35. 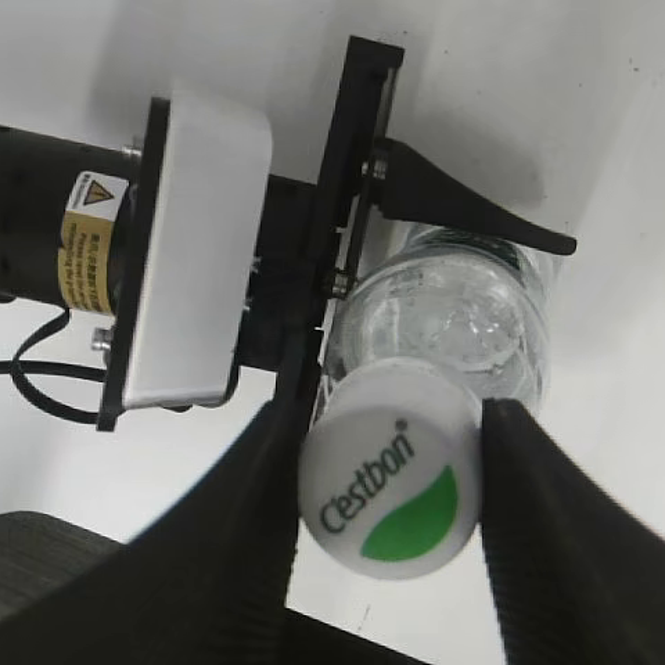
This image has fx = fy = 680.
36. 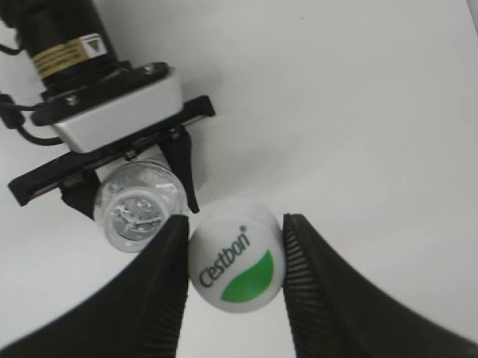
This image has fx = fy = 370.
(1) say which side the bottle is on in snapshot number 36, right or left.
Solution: left
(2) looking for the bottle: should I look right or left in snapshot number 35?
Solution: right
